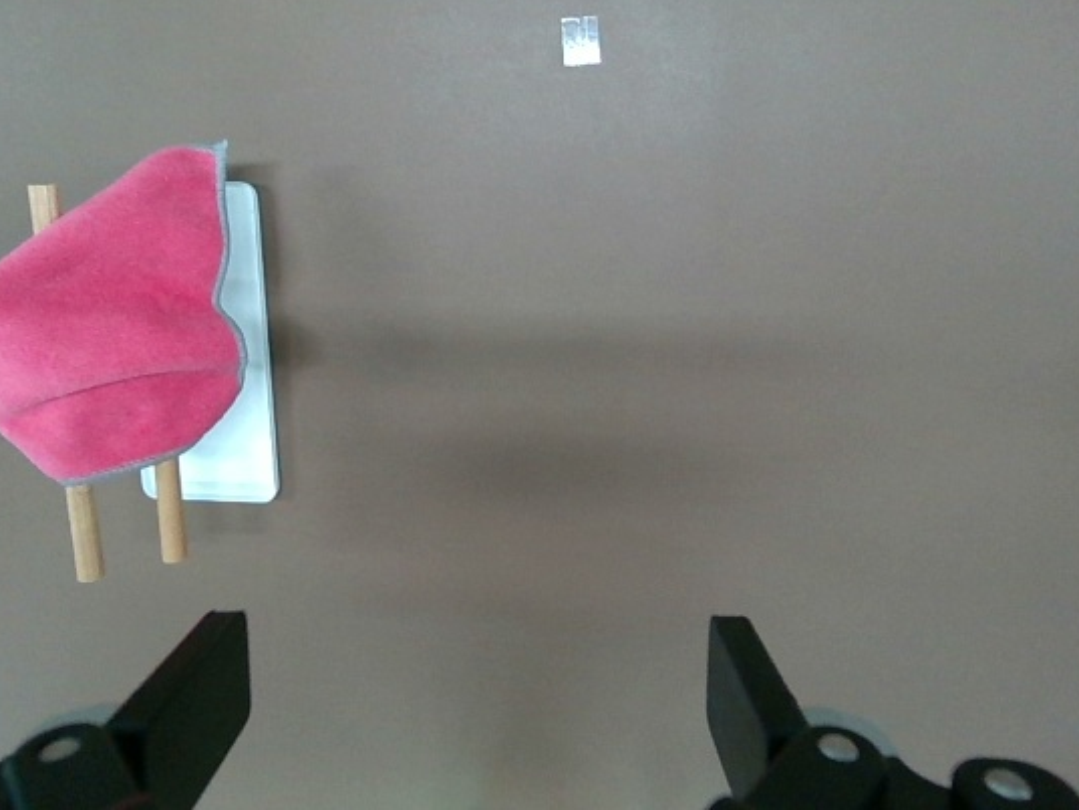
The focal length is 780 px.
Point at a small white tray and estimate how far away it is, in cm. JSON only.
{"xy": [232, 466], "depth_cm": 59.1}
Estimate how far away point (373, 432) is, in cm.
58.2
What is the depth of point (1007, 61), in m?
0.499
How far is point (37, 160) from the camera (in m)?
0.560
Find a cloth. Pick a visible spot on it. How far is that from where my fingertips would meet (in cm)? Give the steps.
Where the fingertips would meet: pixel (482, 630), depth ≈ 16.4 cm
Cloth: pixel (93, 345), depth ≈ 43.1 cm
Ahead = object depth - fingertip depth = 43.1 - 16.4 = 26.7 cm
Right of the fingertips ≈ -23.3 cm
Down from the fingertips ≈ -5.6 cm
Distance = √(ahead² + right² + down²) = √(26.7² + (-23.3)² + (-5.6)²) = 35.9 cm
